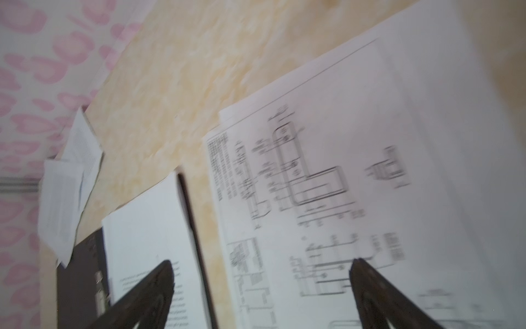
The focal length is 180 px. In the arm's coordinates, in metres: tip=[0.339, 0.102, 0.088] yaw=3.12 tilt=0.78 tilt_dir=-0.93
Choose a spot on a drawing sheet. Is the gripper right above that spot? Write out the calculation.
Drawing sheet: at (341, 142)
Spot straight below the gripper: (306, 236)
Offset right in the picture ≈ 0.032 m
Offset up in the picture ≈ 0.074 m
Picture right, in the arm's axes = (cos(yaw), sin(yaw)) = (cos(3.12), sin(3.12)) = (-1.000, 0.022)
Picture up, in the arm's axes = (-sin(yaw), cos(yaw)) = (-0.022, -1.000)
Move = offset right × picture right + offset up × picture up = 0.032 × (-1.000, 0.022) + 0.074 × (-0.022, -1.000) = (-0.034, -0.073) m
New position = tip + move = (0.339, 0.102) + (-0.034, -0.073) = (0.305, 0.029) m
Distance to move = √((-0.034)² + (-0.073)²) = 0.081 m
Lined up (within 0.02 m)? 0.081 ≥ 0.02, so no
